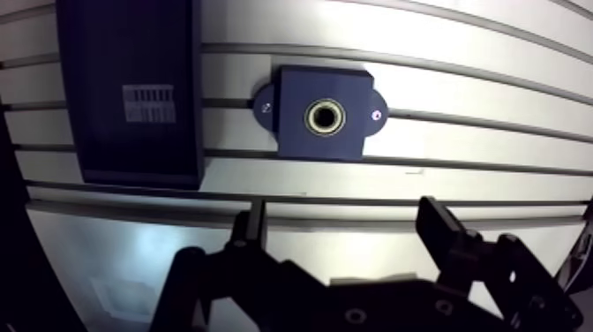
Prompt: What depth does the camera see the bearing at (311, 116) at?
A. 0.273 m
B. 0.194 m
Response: A

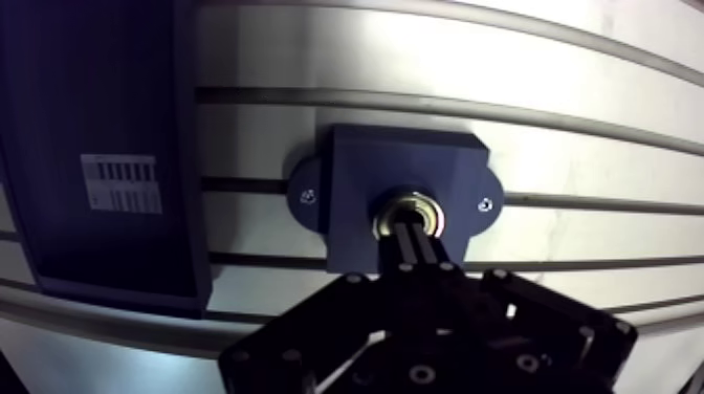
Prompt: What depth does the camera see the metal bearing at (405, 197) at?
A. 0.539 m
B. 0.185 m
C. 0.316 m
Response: B

